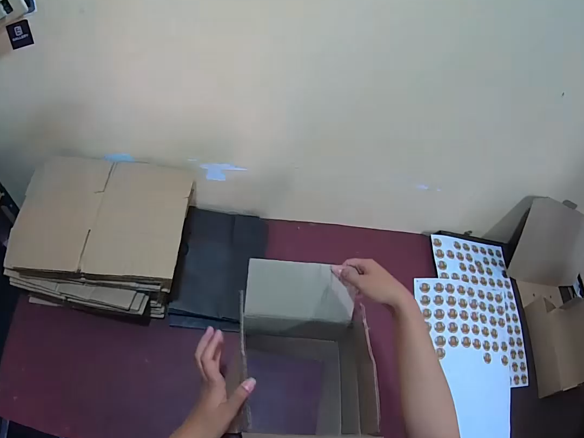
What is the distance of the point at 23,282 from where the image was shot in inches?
23.35

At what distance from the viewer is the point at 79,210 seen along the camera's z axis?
627mm

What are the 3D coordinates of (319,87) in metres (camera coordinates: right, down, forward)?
(0.070, -0.314, 0.746)

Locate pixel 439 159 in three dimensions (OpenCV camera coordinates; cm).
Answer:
(38.8, -16.4, 80.4)

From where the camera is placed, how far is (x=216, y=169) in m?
0.80

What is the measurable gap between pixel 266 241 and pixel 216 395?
533 mm

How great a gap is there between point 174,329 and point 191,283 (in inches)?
4.61

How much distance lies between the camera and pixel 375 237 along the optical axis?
960mm

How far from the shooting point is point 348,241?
3.077 ft

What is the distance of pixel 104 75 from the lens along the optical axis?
2.347 ft

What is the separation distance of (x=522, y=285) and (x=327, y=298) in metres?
0.83

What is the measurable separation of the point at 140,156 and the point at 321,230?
1.730ft

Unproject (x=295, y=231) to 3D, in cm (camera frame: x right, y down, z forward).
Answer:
(0.9, 3.4, 92.6)

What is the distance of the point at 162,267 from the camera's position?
0.57 metres

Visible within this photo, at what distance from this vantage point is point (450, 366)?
714mm

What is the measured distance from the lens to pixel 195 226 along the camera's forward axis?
2.727 ft

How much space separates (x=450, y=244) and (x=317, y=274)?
60.5 cm
